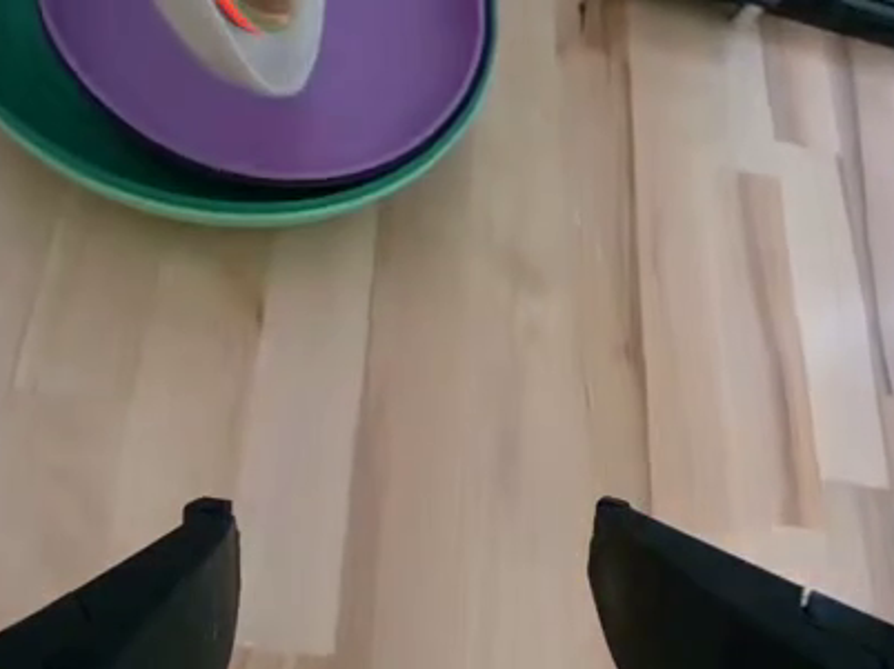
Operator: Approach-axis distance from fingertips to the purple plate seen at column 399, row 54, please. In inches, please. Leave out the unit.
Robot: 10.6
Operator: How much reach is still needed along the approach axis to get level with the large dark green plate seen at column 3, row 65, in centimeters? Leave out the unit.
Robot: 23.2
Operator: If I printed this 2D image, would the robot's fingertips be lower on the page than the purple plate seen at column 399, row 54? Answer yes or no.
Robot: Yes.
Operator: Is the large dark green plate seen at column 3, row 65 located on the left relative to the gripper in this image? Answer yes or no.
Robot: Yes.
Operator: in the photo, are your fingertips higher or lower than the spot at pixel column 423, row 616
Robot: Higher.
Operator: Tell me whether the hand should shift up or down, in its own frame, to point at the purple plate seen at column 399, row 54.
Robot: up
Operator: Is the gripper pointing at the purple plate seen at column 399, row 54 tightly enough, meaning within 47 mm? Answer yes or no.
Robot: No.
